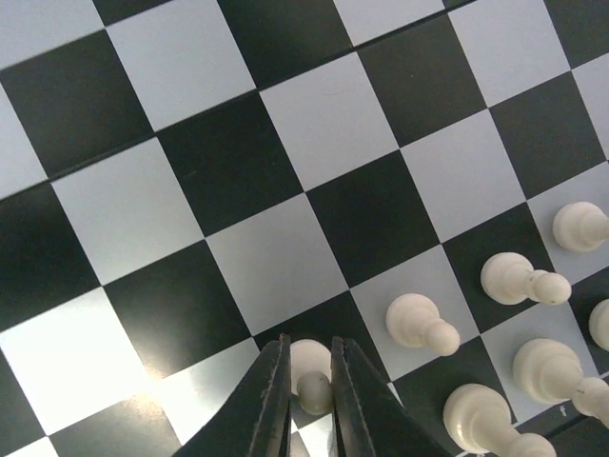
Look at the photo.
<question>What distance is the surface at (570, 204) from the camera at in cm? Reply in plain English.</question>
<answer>The range from the camera to the surface at (570, 204) is 12 centimeters.</answer>
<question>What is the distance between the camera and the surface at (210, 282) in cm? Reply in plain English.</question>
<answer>In camera coordinates, the surface at (210, 282) has a depth of 11 centimeters.</answer>
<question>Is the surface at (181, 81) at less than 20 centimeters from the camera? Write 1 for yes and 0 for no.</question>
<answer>1</answer>
